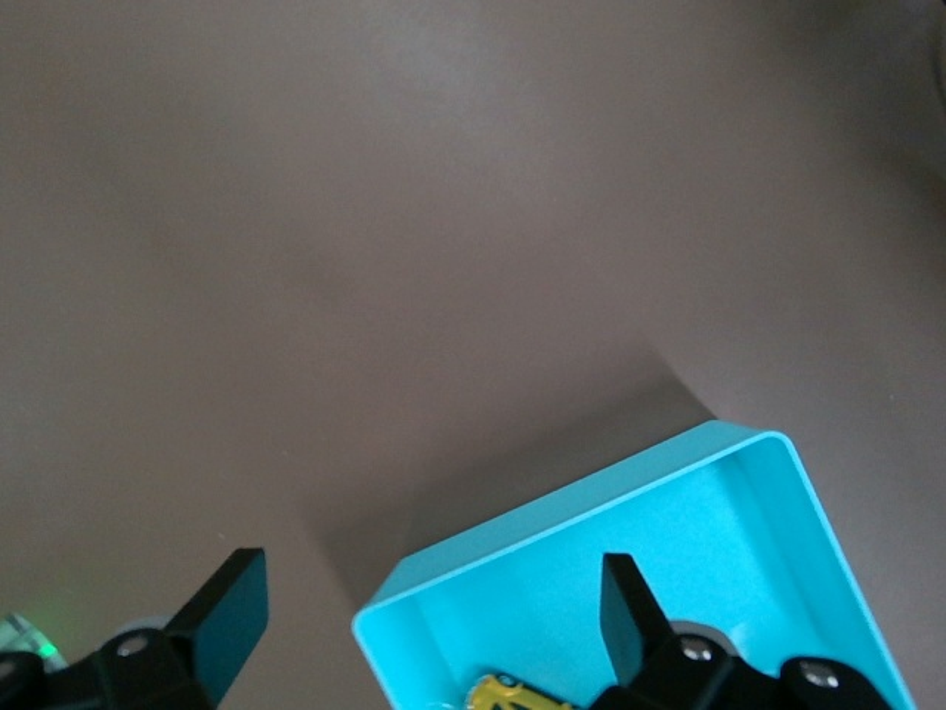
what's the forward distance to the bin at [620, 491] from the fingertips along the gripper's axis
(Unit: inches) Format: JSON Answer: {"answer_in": 8.5}
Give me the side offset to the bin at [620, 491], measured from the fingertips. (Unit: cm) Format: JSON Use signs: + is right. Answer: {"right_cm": 11.0}
